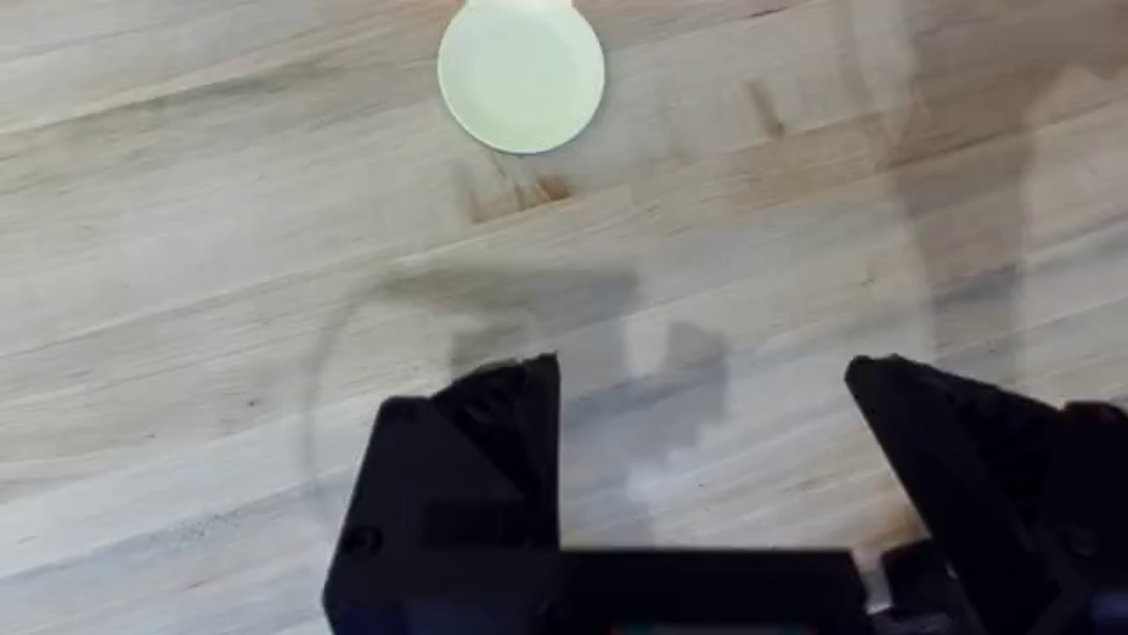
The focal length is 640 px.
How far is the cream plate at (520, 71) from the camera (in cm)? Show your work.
True span: about 11.5 cm
Edge pixels: (437, 77), (605, 77)
Span in pixels = 605 - 437 = 168 px
Distance = focal length * true span / span in pixels = 640 * 11.5 / 168 = 43.8 cm
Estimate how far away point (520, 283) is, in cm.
45.2
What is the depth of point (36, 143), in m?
0.42
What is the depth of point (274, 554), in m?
0.44
